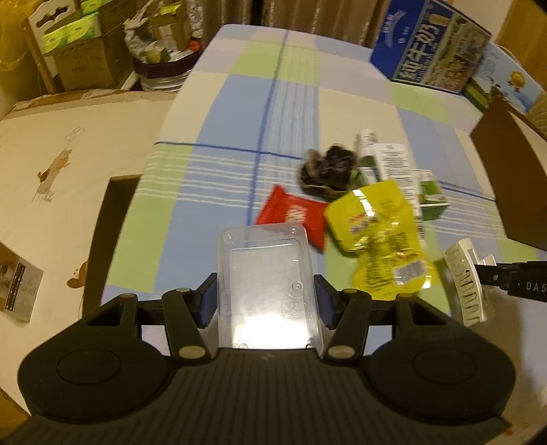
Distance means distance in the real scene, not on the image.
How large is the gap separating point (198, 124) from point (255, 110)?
0.261 ft

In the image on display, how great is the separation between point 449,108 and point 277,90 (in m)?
0.412

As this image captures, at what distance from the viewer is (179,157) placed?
0.889 ft

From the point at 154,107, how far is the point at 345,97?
63.1 centimetres

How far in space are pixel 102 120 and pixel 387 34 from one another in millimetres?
859

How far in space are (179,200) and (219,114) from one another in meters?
0.140

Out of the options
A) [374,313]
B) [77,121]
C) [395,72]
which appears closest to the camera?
[374,313]

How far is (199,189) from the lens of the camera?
253mm

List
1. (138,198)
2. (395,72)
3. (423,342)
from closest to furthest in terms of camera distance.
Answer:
(423,342) → (138,198) → (395,72)

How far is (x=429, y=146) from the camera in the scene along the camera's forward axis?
0.343m

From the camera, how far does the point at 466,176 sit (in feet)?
1.059

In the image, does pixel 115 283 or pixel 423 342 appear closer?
pixel 423 342

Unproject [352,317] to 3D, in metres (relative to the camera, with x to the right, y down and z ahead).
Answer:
(0.029, 0.034, 0.079)

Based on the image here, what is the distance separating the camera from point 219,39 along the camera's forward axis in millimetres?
445

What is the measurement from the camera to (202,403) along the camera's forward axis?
4.2 centimetres

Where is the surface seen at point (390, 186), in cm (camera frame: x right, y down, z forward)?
(11.9, -3.0, 22.6)

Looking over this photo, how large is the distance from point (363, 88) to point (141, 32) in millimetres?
890

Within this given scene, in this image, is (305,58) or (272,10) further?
(272,10)

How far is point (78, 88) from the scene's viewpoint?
0.756m

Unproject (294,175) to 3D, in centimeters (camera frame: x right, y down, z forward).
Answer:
(2.9, -4.6, 27.6)

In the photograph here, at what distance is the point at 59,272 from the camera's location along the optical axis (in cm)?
43.0

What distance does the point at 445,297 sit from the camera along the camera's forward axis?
216mm

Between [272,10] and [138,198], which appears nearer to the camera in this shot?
[138,198]
